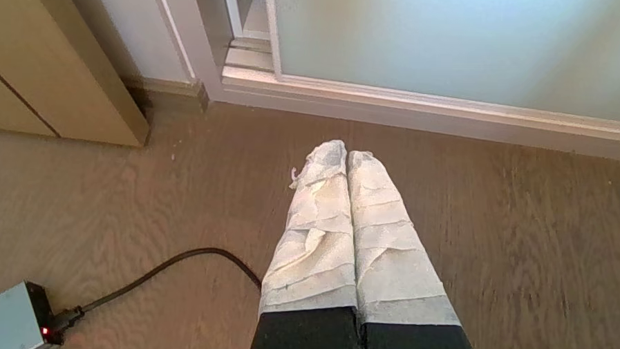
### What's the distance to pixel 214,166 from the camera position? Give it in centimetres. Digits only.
80.9

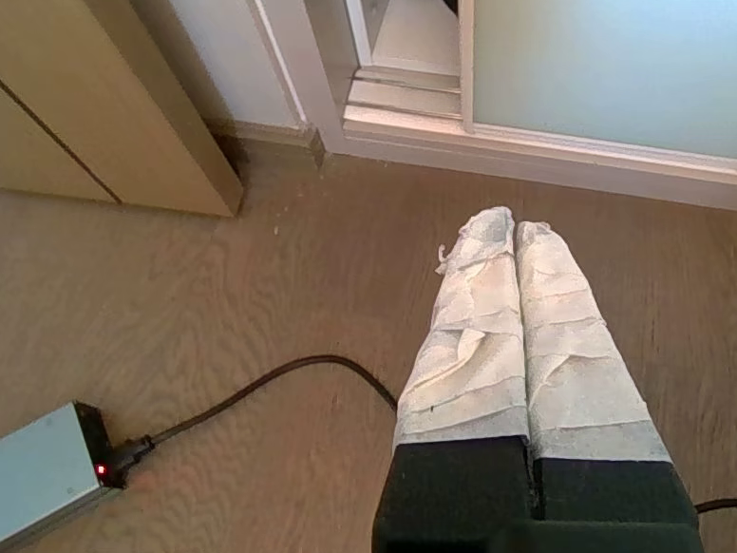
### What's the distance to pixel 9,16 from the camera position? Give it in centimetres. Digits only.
53.5

